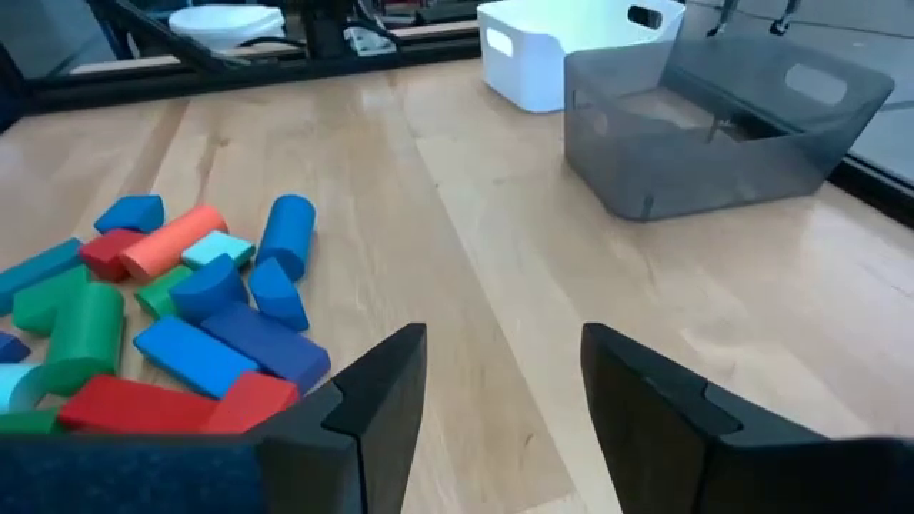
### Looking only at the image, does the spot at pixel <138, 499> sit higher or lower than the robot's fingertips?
lower

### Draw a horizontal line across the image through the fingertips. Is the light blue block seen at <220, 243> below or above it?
above

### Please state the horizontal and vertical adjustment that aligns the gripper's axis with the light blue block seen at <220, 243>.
17.1 cm to the left, then 4.3 cm down

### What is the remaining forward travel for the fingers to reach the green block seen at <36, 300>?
14.8 cm

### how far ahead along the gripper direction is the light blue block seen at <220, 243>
19.6 cm

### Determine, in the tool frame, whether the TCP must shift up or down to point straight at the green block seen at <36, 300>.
down

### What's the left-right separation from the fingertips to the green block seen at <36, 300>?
26.0 cm to the left

